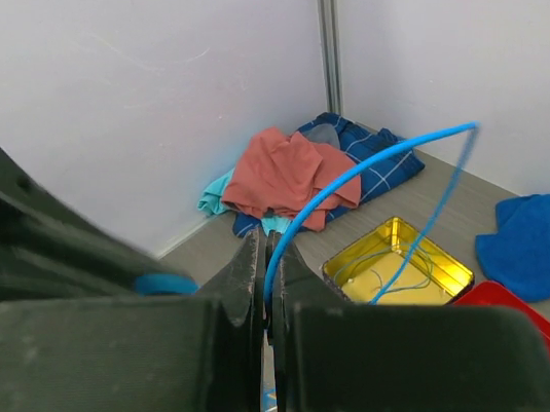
Operator: Which sits closer to the camera, the spot at [418, 123] or the spot at [166, 53], in this frame?
Robot: The spot at [166, 53].
Operator: Distance of the spot at [69, 235] from the lens (cm)?
Robot: 15.5 centimetres.
Operator: Farther one, the spot at [275, 140] or the spot at [143, 255]?
Robot: The spot at [275, 140].
Operator: Distance between the spot at [275, 140] and the spot at [418, 123] please
Use cm.
Robot: 31.8 centimetres.
Operator: how far away is the spot at [191, 15] from the camera in this shot
Use cm.
Robot: 66.5 centimetres.
